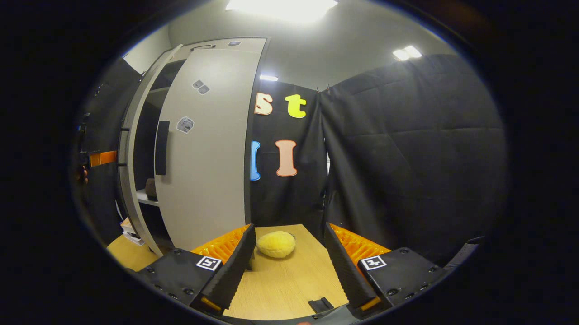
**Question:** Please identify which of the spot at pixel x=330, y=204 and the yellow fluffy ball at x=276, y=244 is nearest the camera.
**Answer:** The yellow fluffy ball at x=276, y=244

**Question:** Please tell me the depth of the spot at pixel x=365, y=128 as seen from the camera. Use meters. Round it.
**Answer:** About 0.78 meters

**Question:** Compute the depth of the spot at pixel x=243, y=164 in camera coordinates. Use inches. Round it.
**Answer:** About 15 inches

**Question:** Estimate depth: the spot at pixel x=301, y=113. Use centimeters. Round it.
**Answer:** About 117 centimeters

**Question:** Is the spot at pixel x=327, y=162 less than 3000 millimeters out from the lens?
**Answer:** Yep

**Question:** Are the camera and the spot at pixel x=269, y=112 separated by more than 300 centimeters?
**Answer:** Nope

